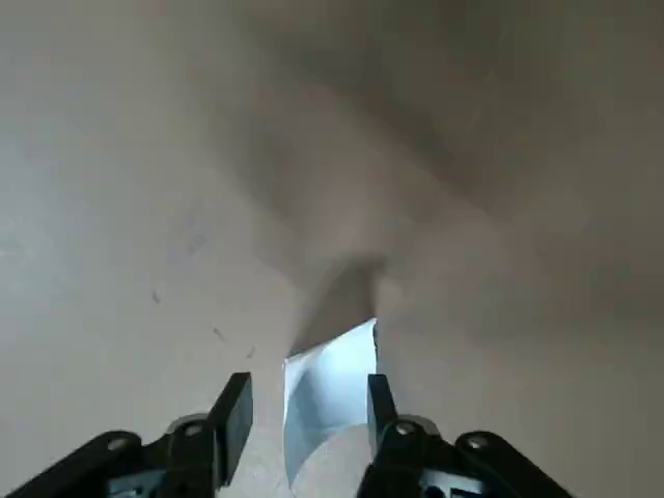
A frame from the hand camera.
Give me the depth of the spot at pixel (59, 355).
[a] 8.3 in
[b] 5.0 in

[a]

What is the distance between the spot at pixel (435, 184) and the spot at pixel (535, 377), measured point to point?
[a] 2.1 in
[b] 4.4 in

[b]

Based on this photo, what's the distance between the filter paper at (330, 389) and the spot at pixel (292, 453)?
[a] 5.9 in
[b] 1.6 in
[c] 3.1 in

[b]

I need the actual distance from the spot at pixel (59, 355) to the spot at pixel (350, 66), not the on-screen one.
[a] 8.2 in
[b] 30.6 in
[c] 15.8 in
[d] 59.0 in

[a]

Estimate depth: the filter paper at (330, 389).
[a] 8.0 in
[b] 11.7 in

[a]

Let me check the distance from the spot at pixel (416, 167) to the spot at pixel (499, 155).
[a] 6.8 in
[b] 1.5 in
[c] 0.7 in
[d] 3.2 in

[b]

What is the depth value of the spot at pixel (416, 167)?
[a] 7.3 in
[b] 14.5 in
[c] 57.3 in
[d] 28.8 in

[a]

